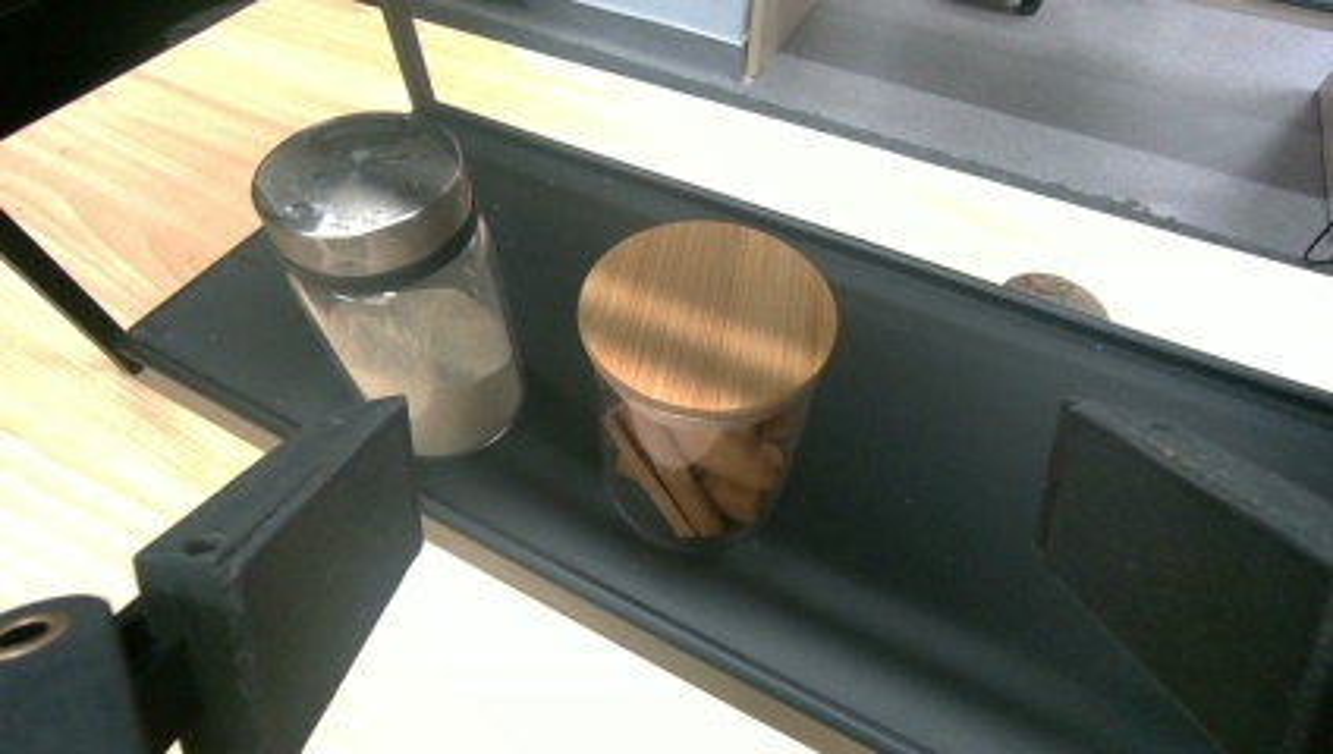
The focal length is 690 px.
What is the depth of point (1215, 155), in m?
1.405
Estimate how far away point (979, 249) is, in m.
0.327
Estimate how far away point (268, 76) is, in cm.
40.2
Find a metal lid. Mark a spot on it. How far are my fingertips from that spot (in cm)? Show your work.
Where the fingertips would meet: at (720, 417), depth ≈ 11.2 cm
Metal lid: at (359, 190), depth ≈ 16.7 cm
Ahead = object depth − fingertip depth = 16.7 − 11.2 = 5.5 cm
Right of the fingertips ≈ -8.4 cm
Down from the fingertips ≈ -5.2 cm
Total distance = √(ahead² + right² + down²) = √(5.5² + (-8.4)² + (-5.2)²) = 11.3 cm
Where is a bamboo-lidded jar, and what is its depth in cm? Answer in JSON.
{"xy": [705, 300], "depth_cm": 17.2}
